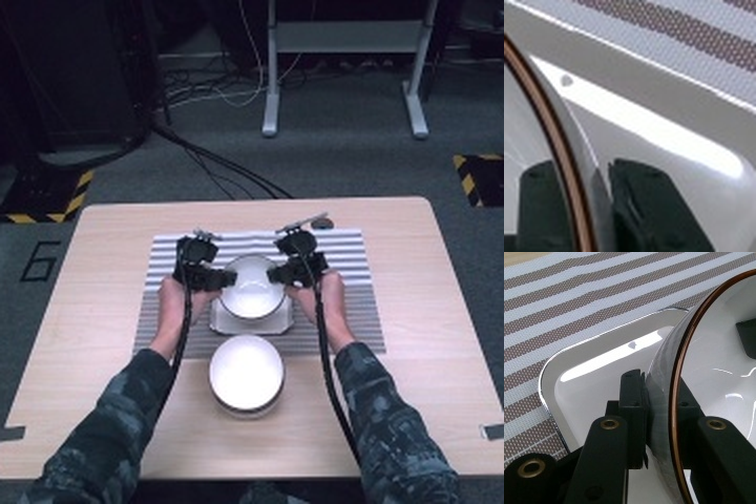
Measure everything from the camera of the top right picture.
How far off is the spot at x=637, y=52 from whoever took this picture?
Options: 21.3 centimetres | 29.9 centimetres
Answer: 21.3 centimetres
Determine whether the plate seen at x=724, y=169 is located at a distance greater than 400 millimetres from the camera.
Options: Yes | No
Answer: No
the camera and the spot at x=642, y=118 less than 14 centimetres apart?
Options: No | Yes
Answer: No
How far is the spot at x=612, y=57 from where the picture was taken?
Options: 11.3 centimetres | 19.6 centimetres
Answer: 19.6 centimetres
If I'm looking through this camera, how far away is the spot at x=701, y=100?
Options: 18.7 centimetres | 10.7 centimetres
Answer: 18.7 centimetres
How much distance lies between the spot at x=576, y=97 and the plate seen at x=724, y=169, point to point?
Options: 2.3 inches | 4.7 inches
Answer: 2.3 inches
